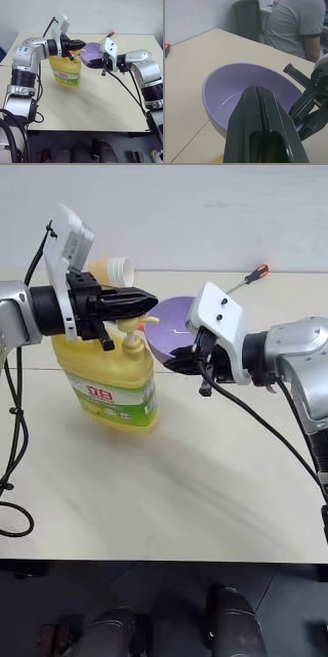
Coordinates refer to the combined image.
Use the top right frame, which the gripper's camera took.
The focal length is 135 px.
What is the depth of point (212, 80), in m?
0.189
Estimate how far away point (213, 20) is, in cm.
77.6
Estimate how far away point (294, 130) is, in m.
0.061
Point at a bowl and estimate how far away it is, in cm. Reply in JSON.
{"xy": [232, 85], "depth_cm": 22.3}
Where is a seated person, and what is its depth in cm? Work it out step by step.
Location: (294, 24)
Edges: (266, 24), (321, 31)
Size in pixels = sqrt((321 - 266)**2 + (31 - 24)**2) = 55 px
True size ~ 34.8 cm
Depth = focal length * true size / size in pixels = 135 * 34.8 / 55 = 85.4 cm
